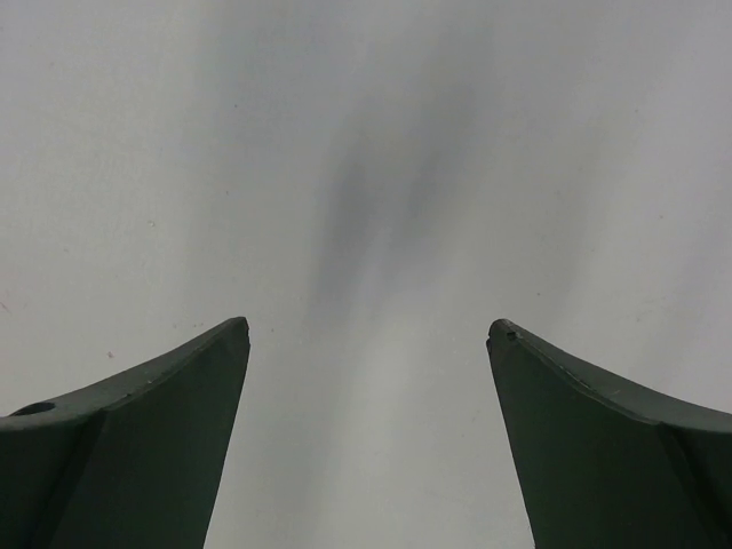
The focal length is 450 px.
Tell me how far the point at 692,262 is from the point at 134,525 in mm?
289

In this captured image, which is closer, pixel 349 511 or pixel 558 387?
pixel 558 387

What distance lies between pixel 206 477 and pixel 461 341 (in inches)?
7.01

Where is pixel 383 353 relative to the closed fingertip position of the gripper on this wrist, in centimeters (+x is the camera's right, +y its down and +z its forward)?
(0.9, 2.8, 11.7)

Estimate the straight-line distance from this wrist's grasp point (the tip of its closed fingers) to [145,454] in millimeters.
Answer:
79

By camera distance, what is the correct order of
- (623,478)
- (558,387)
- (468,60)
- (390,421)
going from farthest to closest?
1. (390,421)
2. (468,60)
3. (558,387)
4. (623,478)

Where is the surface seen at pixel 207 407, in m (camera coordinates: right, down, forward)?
(-0.042, 0.034, 0.115)

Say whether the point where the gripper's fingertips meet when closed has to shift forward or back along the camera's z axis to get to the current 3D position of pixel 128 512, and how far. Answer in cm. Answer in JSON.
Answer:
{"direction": "back", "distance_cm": 7.0}

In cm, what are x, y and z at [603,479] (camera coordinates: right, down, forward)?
(4.2, 3.6, 7.9)

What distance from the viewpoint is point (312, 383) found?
0.887 ft

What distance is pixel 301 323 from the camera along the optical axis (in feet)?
0.869

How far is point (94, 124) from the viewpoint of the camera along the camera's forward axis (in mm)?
251

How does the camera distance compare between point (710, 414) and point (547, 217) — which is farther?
point (547, 217)

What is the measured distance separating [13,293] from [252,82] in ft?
0.630

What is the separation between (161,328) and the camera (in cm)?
26.8

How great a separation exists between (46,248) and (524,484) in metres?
0.284

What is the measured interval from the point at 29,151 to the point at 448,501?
32.7cm

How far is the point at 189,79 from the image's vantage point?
0.808 ft

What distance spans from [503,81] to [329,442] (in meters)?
0.232

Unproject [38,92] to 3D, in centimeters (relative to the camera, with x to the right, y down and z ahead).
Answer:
(-18.8, -10.5, 25.0)

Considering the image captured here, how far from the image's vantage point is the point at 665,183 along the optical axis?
0.246 m

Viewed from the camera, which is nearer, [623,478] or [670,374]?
[623,478]

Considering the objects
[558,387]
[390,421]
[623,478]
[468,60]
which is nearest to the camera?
[623,478]

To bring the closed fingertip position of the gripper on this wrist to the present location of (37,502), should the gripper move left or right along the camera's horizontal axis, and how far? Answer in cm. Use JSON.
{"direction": "left", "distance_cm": 4.5}

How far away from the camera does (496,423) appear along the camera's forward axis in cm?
27.1

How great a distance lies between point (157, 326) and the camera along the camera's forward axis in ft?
0.879

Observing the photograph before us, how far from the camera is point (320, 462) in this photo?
278 mm
